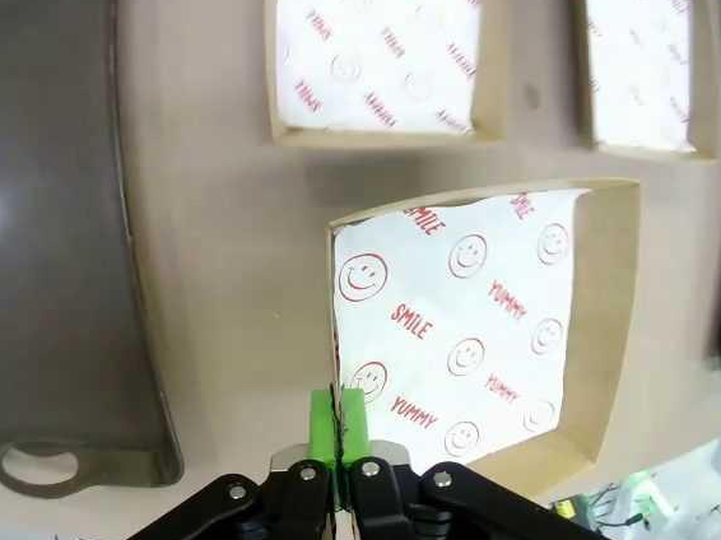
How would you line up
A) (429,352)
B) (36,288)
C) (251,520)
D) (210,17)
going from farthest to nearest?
(36,288), (210,17), (429,352), (251,520)

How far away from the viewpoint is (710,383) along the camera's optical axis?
0.374 m

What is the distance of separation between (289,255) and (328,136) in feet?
0.250

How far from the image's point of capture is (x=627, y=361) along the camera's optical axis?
0.344 m

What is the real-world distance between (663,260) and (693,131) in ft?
0.362

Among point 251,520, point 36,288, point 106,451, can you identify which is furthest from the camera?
point 106,451

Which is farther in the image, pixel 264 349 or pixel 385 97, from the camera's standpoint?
pixel 264 349

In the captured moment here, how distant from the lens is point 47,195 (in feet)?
0.806

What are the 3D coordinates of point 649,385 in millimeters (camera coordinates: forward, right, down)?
(357, 266, 105)

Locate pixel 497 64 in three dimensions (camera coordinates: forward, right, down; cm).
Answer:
(25.6, 8.5, -12.6)

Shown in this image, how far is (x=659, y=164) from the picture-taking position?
0.298 m

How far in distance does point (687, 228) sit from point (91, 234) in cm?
44.9

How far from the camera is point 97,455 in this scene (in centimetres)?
30.0

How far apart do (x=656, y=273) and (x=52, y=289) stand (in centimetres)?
45.5

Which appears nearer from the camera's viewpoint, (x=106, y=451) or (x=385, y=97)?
(x=385, y=97)

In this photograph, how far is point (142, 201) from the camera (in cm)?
26.1

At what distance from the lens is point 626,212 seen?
6.32 inches

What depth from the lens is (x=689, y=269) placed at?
0.328 meters

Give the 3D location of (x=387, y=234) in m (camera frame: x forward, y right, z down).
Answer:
(0.141, 0.008, -0.011)

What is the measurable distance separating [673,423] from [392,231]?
1.406 ft

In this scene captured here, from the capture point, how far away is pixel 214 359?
0.296m

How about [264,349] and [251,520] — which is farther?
[264,349]

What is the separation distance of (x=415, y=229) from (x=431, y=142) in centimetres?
14.0
